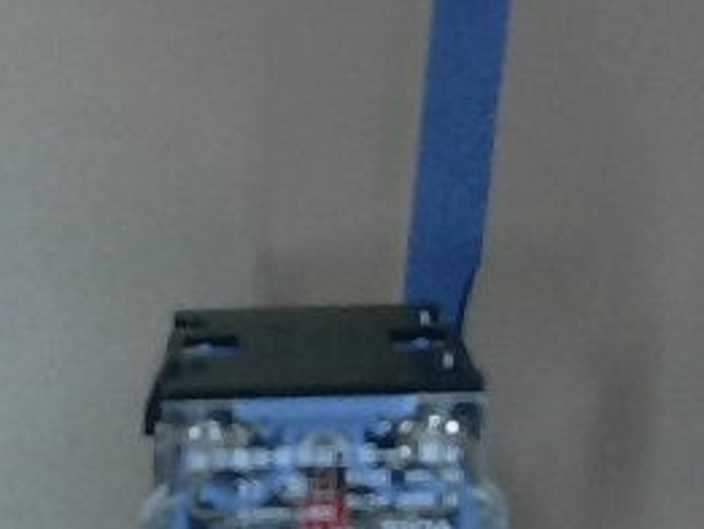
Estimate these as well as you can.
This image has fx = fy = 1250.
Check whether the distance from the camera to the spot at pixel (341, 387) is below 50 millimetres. nope
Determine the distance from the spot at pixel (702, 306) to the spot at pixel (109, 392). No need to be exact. 82 millimetres
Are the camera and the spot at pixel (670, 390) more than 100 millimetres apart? yep
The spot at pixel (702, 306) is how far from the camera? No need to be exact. 175 millimetres
